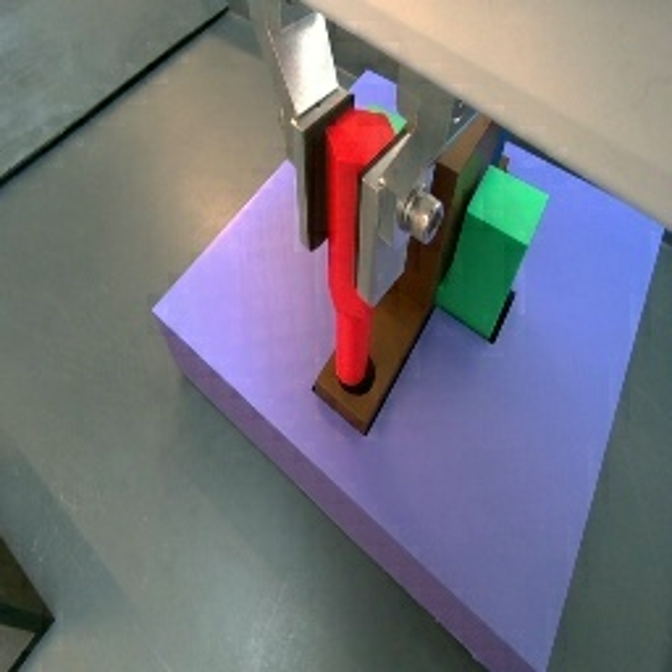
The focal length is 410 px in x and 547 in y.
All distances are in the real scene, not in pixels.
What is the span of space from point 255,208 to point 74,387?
5.99 inches

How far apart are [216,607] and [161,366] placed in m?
0.125

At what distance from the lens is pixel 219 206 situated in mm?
345

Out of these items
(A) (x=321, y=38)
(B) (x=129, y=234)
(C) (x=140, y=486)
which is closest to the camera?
(A) (x=321, y=38)

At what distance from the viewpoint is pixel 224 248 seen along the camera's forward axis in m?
0.254

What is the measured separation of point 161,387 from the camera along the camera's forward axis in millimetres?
274

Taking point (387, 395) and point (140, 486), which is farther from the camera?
point (140, 486)

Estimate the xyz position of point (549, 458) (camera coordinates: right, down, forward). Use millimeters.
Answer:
(107, 44, 196)

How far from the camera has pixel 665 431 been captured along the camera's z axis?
25.9 cm

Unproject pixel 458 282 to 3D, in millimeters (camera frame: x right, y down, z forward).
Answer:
(68, -21, 215)

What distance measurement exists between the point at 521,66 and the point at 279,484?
0.216 meters

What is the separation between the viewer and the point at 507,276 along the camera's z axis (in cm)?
19.5

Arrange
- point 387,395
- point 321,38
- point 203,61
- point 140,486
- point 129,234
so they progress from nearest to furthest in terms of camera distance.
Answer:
1. point 321,38
2. point 387,395
3. point 140,486
4. point 129,234
5. point 203,61

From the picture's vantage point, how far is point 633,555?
22.9cm

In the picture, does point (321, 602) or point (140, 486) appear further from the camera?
point (140, 486)

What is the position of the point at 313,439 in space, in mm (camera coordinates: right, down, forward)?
(-7, 38, 201)

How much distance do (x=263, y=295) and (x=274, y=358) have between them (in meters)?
0.033

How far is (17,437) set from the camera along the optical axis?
10.19 inches

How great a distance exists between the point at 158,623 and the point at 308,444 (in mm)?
110

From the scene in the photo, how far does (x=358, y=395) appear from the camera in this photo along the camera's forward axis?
202 millimetres

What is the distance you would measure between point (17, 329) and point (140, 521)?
154 millimetres

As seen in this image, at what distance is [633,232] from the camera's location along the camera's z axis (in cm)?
25.9

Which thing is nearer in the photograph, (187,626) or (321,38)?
(321,38)
